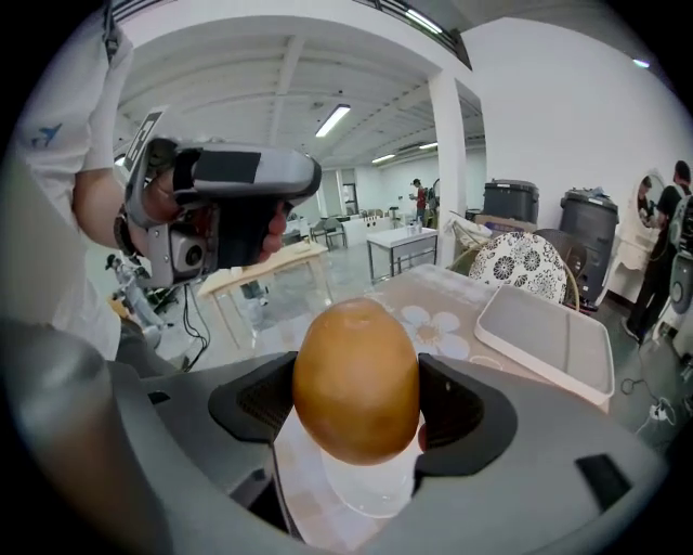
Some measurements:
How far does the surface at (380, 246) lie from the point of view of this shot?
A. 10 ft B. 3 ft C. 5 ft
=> C.
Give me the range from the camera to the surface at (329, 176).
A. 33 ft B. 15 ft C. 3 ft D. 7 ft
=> B.
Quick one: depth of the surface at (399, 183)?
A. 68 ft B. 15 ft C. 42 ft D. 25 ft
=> B.
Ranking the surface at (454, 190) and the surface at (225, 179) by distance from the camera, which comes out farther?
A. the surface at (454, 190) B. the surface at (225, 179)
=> A.
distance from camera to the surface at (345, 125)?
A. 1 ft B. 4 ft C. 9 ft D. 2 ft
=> C.
